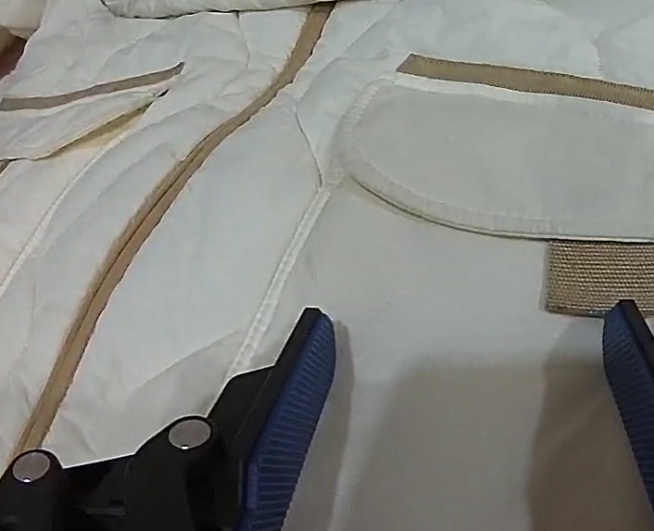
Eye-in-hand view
**How much is the distance from the surface at (x=584, y=394) to the cream quilted jacket at (x=469, y=147), in mm?**
75 millimetres.

**does the camera sit more than 80 millimetres from the cream quilted jacket at (x=469, y=147)
Yes or no?**
Yes.

**how far away is the surface at (x=467, y=407) from the camera in this shot
Use mm.**
101 millimetres.

**Can you measure the surface at (x=504, y=494) to the surface at (x=353, y=500), in mm?**
27 millimetres.

**Depth reading at the surface at (x=184, y=323), in mm?**
146 millimetres.

**Let me check the distance from the surface at (x=467, y=407) to the surface at (x=43, y=44). Use mm.**
355 millimetres.

**So how far away from us is the surface at (x=504, y=494) in this picture, in mm?**
90 millimetres.

**camera to the surface at (x=43, y=44) distance pls
Use mm.**
328 millimetres.

